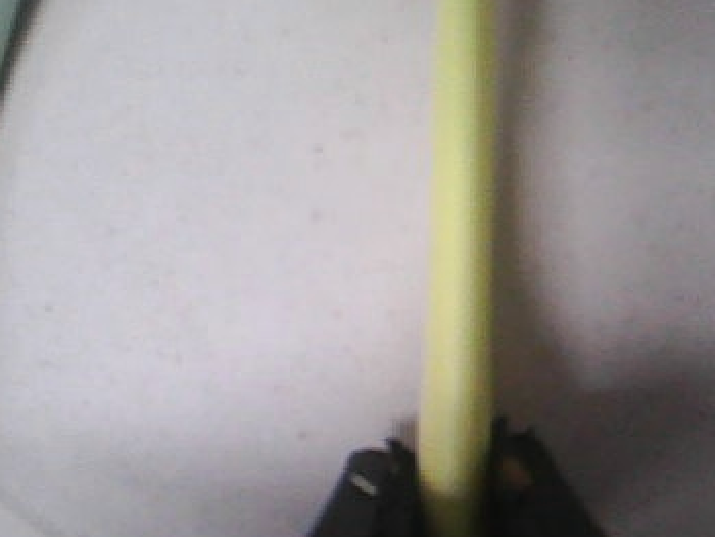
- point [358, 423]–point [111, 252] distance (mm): 40
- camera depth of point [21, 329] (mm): 141
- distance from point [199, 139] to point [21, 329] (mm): 36
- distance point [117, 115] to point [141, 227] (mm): 15
